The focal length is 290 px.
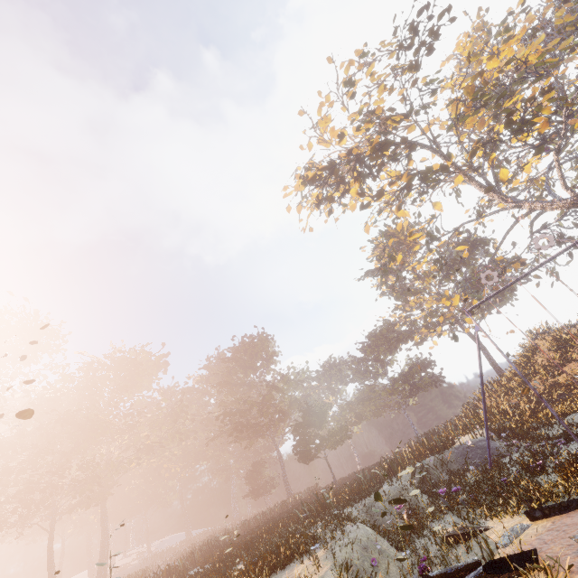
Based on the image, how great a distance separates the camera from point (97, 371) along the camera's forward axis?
4850cm

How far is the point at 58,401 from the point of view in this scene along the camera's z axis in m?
42.4

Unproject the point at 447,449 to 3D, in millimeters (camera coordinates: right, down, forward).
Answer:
(8998, 9100, 16406)

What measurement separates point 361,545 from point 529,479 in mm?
6343

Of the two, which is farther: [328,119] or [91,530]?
[91,530]

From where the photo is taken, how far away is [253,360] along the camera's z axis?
48.3 metres

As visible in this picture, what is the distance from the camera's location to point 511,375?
25438 mm

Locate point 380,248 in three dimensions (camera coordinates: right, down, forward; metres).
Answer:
(17.40, -7.63, 54.84)

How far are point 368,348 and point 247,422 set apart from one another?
22.8 m

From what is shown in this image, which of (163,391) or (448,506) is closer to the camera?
(448,506)

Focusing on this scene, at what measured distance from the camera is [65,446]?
1671 inches

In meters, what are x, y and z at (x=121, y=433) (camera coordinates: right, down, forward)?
(-25.90, 22.27, 44.69)

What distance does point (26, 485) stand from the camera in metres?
34.8

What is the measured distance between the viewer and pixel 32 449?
36.8 m

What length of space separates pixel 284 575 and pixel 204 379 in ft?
211

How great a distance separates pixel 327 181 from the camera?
2384 cm

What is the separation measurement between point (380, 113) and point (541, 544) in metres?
24.9

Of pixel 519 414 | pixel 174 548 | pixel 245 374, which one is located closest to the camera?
pixel 519 414

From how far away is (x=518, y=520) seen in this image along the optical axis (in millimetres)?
7125

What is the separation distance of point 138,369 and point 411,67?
57.8 m

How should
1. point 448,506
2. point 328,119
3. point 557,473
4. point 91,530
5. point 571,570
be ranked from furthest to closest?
point 91,530
point 328,119
point 448,506
point 557,473
point 571,570

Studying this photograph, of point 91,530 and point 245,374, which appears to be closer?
point 245,374

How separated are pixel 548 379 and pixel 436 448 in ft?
34.0
